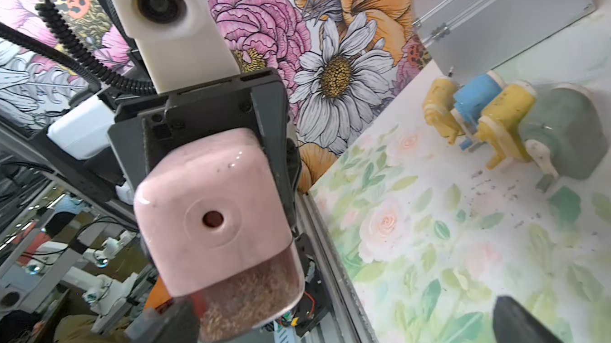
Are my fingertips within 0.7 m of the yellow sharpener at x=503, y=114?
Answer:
yes
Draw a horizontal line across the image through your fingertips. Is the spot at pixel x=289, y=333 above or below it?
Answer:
below
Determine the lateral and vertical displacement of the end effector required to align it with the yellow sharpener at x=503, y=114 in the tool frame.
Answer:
0.197 m right, 0.058 m down
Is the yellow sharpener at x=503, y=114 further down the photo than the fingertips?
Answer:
no
